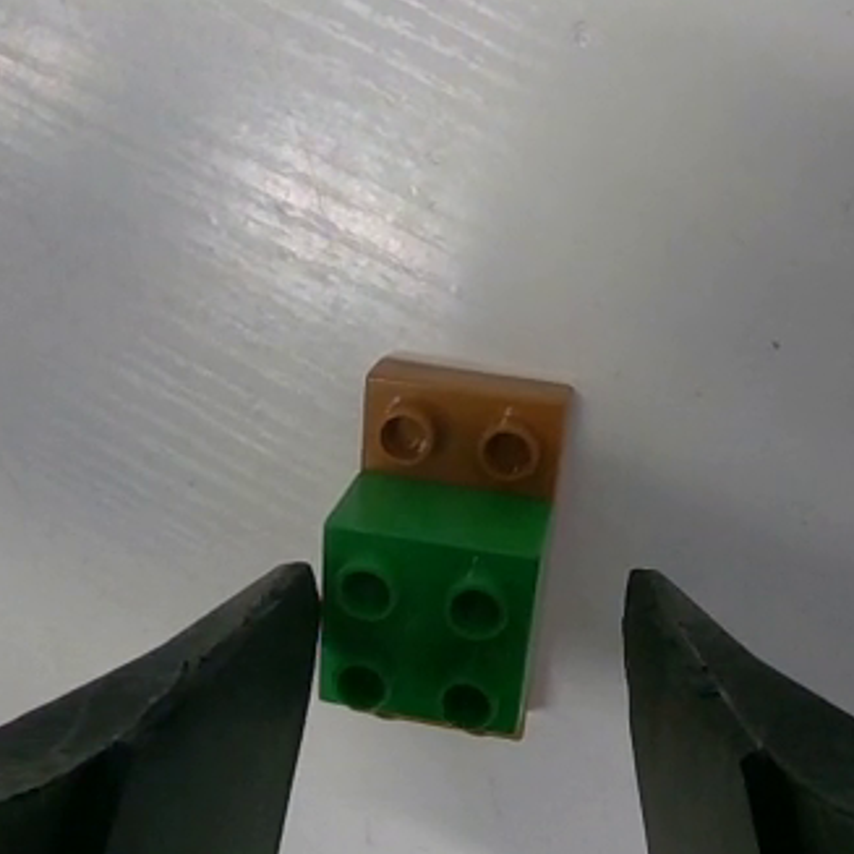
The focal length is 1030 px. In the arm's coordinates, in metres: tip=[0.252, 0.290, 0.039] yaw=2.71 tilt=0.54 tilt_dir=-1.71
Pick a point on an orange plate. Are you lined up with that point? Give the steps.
Orange plate: pixel (463, 427)
Going straight down, the gripper lands at: (467, 592)
Error right in the image ≈ -0.004 m
Error up in the image ≈ 0.020 m
Image right, in the arm's axes = (cos(yaw), sin(yaw)) = (cos(2.71), sin(2.71)) = (-0.908, 0.418)
Image up, in the arm's axes = (-sin(yaw), cos(yaw)) = (-0.418, -0.908)
Move = error right × image right + error up × image up = -0.004 × (-0.908, 0.418) + 0.020 × (-0.418, -0.908) = (-0.005, -0.020) m
Target = tip + move = (0.252, 0.290) + (-0.005, -0.020) = (0.247, 0.270) m
Distance to move = √((-0.005)² + (-0.020)²) = 0.021 m
Lined up (within 0.02 m)? 0.021 ≥ 0.02, so no
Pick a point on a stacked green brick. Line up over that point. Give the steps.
Stacked green brick: pixel (437, 622)
Going straight down, the gripper lands at: (467, 592)
Error right in the image ≈ -0.005 m
Error up in the image ≈ -0.004 m
Image right, in the arm's axes = (cos(yaw), sin(yaw)) = (cos(2.71), sin(2.71)) = (-0.908, 0.418)
Image up, in the arm's axes = (-sin(yaw), cos(yaw)) = (-0.418, -0.908)
Move = error right × image right + error up × image up = -0.005 × (-0.908, 0.418) + (-0.004) × (-0.418, -0.908) = (0.006, 0.002) m
Target = tip + move = (0.252, 0.290) + (0.006, 0.002) = (0.258, 0.292) m
Distance to move = √(0.006² + 0.002²) = 0.006 m
Lined up to begin with (within 0.02 m)? 0.006 < 0.02, so yes
